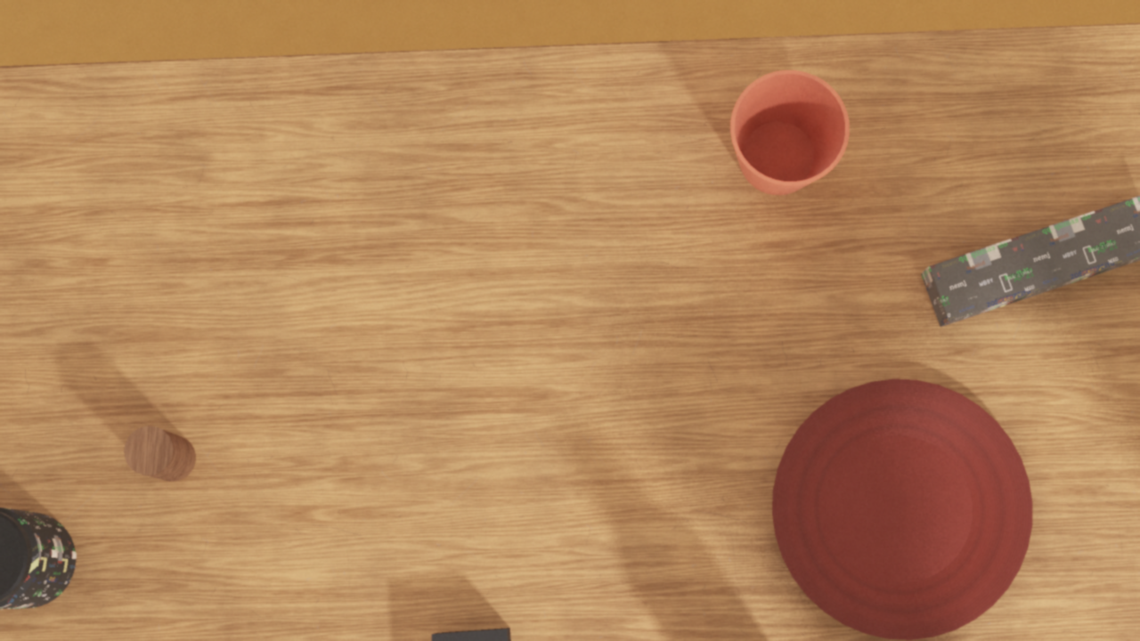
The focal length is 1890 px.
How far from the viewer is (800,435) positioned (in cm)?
146.6

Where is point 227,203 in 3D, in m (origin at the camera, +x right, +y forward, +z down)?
(-0.275, 1.518, -0.094)

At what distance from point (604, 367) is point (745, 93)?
0.798ft

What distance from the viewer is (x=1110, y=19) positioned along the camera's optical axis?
226.0cm

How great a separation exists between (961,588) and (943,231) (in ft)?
0.925

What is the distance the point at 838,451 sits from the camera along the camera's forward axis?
4.841 ft

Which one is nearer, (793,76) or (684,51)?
(793,76)

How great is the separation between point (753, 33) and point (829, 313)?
83.8cm

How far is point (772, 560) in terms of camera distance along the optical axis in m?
1.471

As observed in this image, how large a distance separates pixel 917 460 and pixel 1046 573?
0.132 metres

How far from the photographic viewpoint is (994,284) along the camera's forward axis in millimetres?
1462

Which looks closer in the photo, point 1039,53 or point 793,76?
point 793,76

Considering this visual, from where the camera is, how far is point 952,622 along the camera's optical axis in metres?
1.444

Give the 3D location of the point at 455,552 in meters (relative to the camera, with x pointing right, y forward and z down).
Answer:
(-0.089, 1.476, 0.181)

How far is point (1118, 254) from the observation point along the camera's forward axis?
1.464 meters

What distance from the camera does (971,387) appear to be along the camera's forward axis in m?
1.488

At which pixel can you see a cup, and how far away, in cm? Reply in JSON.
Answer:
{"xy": [788, 131], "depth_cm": 151.6}
